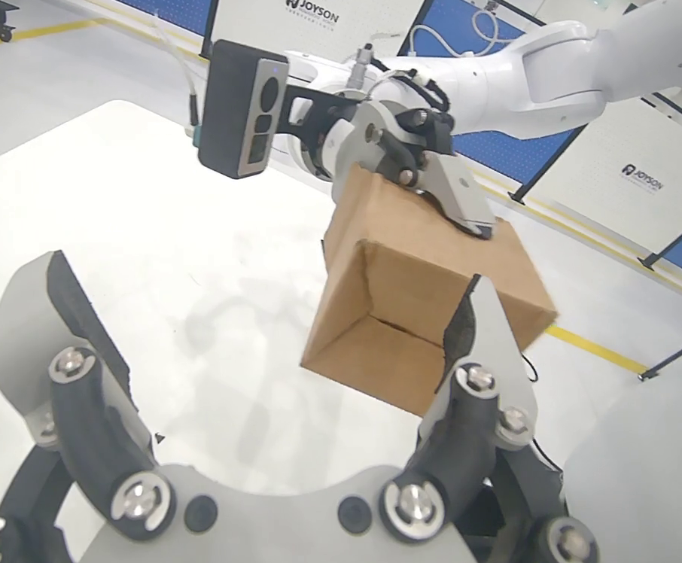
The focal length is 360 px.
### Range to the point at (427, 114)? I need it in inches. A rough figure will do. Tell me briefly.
From where the picture was taken, the point at (427, 114) is about 8 in away.

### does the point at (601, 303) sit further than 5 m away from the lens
No

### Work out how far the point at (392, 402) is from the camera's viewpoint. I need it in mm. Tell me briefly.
Along the camera's viewing axis, the point at (392, 402) is 189 mm out.

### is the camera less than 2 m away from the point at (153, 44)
No

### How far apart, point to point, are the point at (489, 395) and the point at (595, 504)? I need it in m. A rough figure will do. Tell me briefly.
Measured point to point, the point at (489, 395) and the point at (595, 504) are 0.44 m apart.

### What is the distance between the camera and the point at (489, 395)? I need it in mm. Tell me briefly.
Seen from the camera, the point at (489, 395) lies at a depth of 83 mm.

